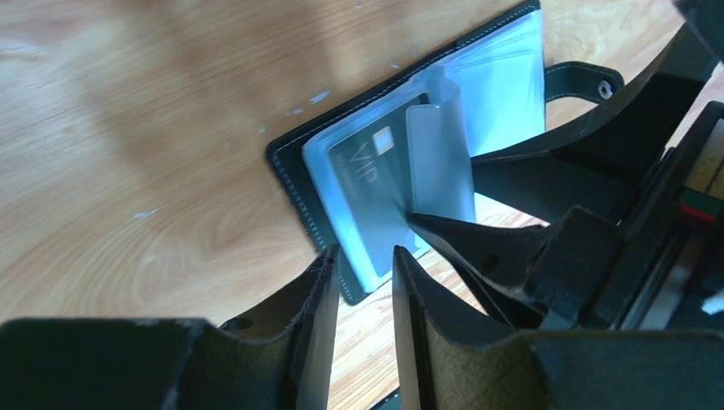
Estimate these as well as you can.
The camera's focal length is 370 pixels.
Estimate the depth separation of the spot at 41,213 relative to the spot at 668,81. No need to be exact.
Answer: Something like 3 centimetres.
Checking: how far is the spot at 482,187 from my camera right now? No need to be exact.
Answer: Depth: 19 centimetres.
Determine whether the spot at 531,273 or the spot at 194,67 is closer to the camera.
Answer: Should be the spot at 531,273.
is the camera less than 5 centimetres away from the spot at 119,145
Return a boolean.
Answer: false
What's the depth of the spot at 119,151 in this frame? No need to be exact.
Answer: I'd estimate 12 centimetres.
